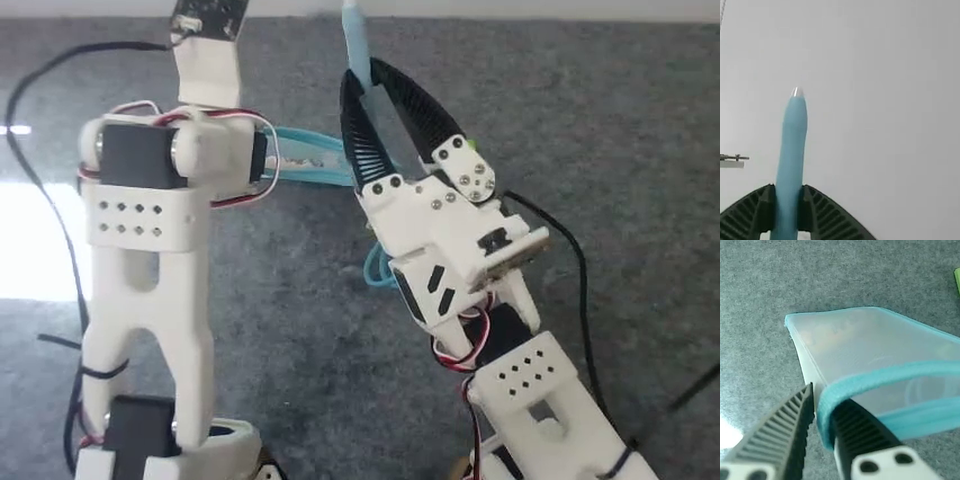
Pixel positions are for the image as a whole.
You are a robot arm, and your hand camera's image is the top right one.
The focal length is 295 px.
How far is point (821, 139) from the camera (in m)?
0.515
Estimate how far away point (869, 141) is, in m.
0.474
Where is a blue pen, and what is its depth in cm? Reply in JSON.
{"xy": [791, 146], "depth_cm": 12.9}
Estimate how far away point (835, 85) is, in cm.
51.4
